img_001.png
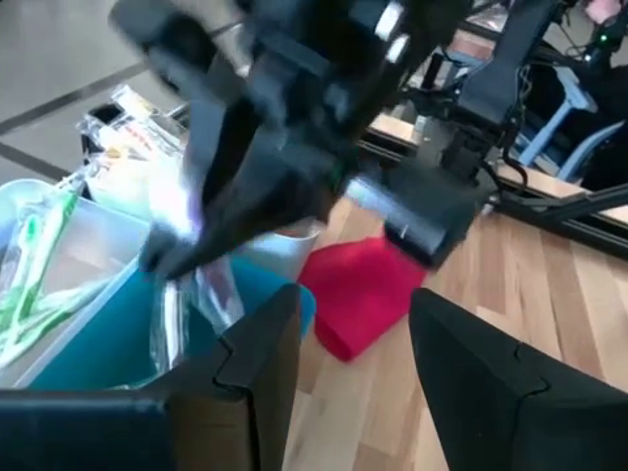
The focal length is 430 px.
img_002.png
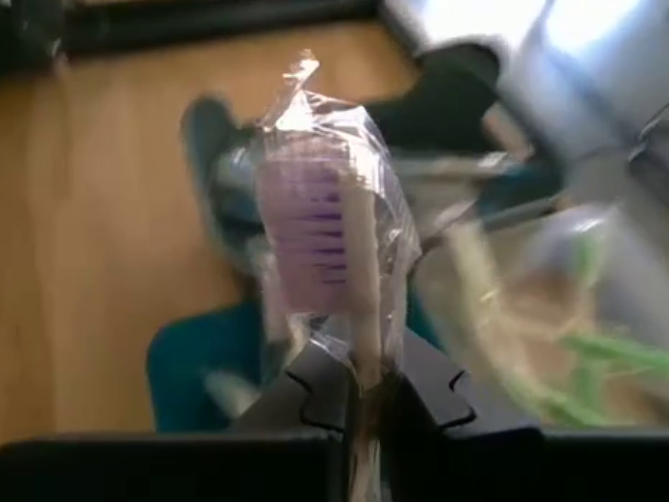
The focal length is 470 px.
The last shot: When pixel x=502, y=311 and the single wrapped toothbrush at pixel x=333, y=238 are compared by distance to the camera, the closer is the single wrapped toothbrush at pixel x=333, y=238.
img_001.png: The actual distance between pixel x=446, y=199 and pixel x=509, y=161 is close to 57.3 cm.
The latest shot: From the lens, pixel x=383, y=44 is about 46.5 cm away.
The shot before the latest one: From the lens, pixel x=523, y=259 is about 52.6 cm away.
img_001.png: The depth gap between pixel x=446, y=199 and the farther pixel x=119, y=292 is 13.9 cm.
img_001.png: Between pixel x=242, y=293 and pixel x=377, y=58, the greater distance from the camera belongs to pixel x=242, y=293.
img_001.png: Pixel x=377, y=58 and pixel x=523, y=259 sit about 44.0 cm from each other.
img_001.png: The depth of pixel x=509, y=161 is 64.5 cm.
